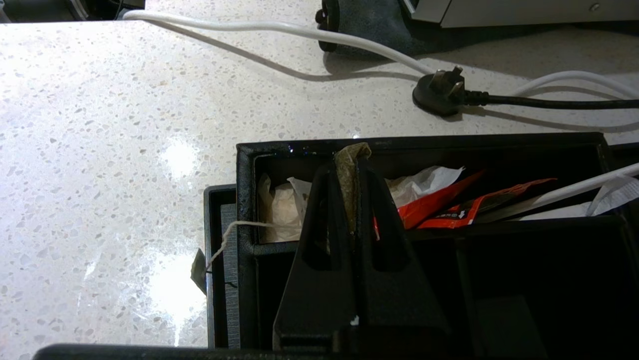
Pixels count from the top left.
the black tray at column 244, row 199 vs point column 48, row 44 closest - the black tray at column 244, row 199
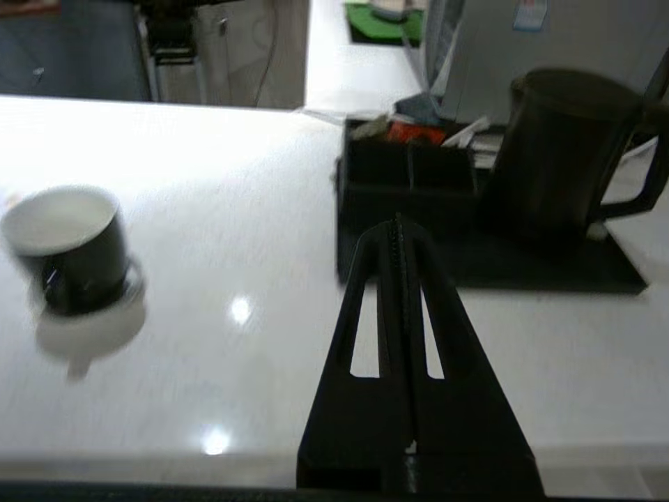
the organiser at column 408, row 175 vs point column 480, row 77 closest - the organiser at column 408, row 175
